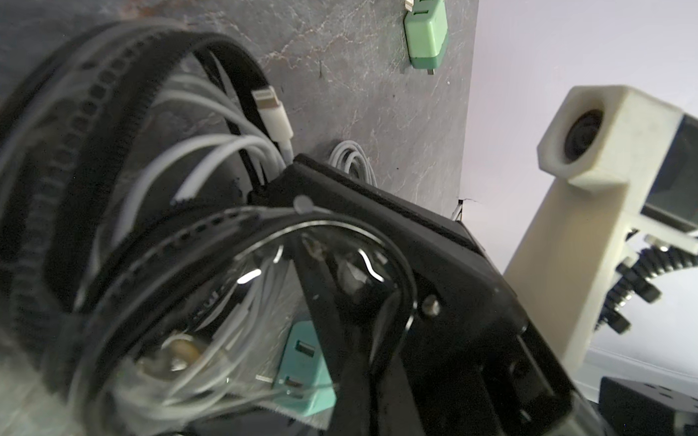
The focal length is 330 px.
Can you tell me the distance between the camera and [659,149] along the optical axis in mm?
80

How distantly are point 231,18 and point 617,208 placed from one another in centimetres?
14.0

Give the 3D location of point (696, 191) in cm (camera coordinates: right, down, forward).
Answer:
(8.7, -0.6, 8.0)

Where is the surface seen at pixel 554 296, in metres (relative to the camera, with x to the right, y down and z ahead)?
(0.065, 0.023, 0.106)

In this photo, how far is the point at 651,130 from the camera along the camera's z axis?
80 mm

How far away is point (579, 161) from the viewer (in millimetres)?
91

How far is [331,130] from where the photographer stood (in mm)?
200

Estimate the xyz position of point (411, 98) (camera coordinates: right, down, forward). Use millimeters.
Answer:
(61, -109, 314)

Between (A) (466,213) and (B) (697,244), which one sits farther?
(A) (466,213)

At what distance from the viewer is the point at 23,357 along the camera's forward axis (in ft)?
0.303

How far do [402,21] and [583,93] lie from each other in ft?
0.683

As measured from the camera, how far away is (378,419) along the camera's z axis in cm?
7.3

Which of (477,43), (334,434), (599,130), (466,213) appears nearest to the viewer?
(334,434)

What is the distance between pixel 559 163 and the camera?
0.099 metres

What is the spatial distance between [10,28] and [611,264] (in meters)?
0.156

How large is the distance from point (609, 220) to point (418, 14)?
9.17 inches

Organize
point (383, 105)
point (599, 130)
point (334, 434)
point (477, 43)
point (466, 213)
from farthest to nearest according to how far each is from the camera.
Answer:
1. point (466, 213)
2. point (477, 43)
3. point (383, 105)
4. point (599, 130)
5. point (334, 434)

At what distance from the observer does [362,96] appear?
0.227 m

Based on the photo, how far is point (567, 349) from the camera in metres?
0.096

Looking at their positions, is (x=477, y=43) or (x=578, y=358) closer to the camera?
(x=578, y=358)

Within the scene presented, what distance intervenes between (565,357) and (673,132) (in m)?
0.063

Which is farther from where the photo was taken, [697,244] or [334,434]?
[697,244]

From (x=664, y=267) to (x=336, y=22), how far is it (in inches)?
6.99
